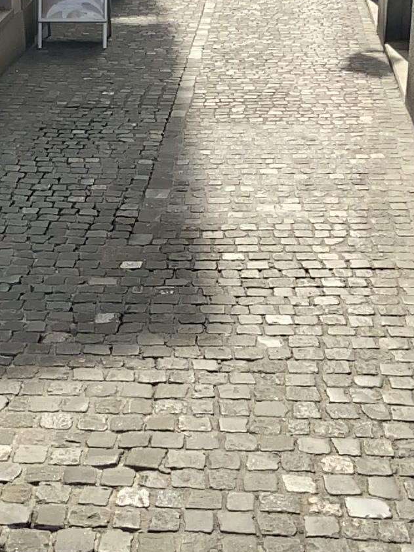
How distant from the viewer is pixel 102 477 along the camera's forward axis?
9.44 feet

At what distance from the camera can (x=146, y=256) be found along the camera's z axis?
4.52 meters

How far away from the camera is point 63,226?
15.9 ft

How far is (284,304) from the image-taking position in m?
4.07

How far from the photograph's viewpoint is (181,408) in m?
3.28

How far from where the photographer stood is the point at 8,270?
14.2 ft

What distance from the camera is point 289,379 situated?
11.4ft
